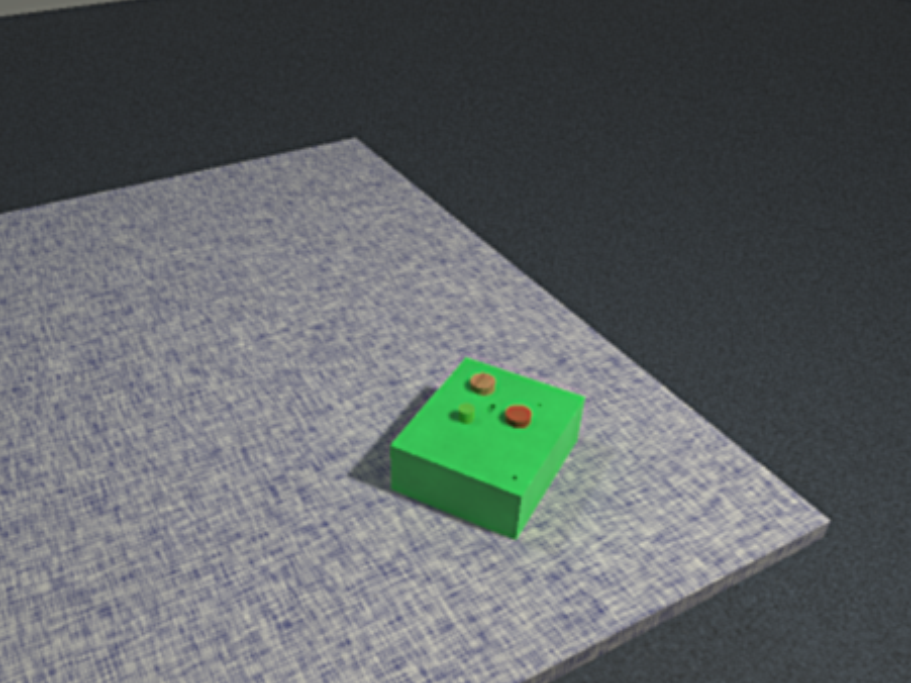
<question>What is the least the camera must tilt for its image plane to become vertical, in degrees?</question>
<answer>36 deg</answer>
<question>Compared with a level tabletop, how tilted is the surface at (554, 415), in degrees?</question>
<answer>0 deg</answer>
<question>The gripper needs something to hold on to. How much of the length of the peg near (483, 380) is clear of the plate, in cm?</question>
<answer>1.0 centimeters</answer>
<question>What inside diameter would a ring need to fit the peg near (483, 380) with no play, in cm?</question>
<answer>2.7 centimeters</answer>
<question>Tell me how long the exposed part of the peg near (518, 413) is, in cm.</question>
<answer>1.0 centimeters</answer>
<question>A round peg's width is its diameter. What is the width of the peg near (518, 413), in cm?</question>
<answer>2.7 centimeters</answer>
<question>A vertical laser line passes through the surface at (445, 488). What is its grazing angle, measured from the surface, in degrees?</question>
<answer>0 deg</answer>
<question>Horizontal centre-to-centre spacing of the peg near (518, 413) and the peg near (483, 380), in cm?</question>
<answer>6.4 centimeters</answer>
